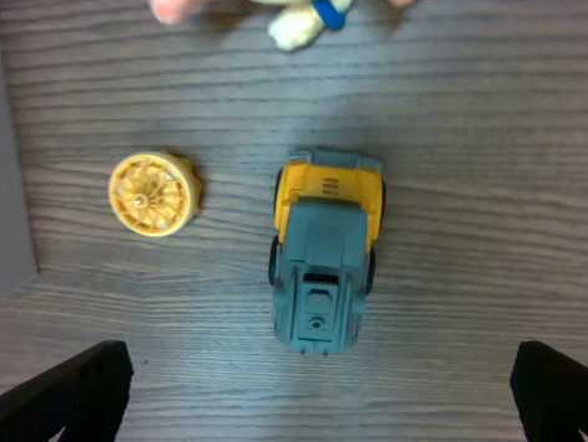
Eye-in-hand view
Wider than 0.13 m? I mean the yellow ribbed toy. No.
